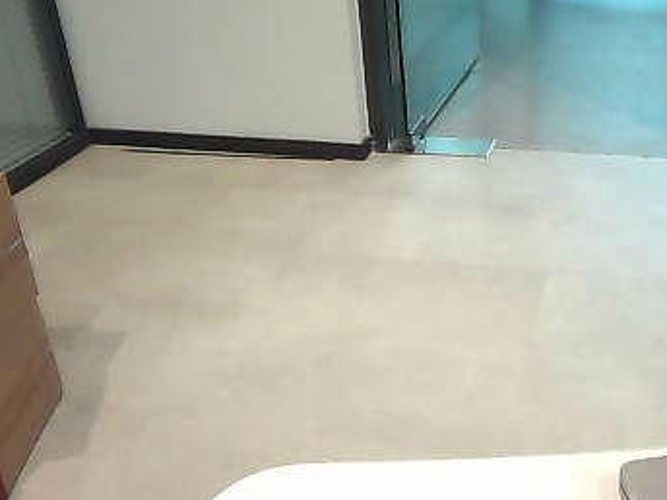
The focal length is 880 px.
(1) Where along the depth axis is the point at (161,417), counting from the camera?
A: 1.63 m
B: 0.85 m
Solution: A
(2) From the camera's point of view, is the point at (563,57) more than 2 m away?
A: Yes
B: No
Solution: A
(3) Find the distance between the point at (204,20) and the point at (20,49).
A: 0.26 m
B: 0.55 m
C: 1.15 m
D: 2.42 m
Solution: B
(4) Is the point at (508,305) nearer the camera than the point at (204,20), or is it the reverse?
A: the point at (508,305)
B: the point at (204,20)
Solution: A
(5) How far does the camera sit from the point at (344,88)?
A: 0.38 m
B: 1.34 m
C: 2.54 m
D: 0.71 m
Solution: C
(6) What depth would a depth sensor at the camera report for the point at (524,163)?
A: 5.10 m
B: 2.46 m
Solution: B
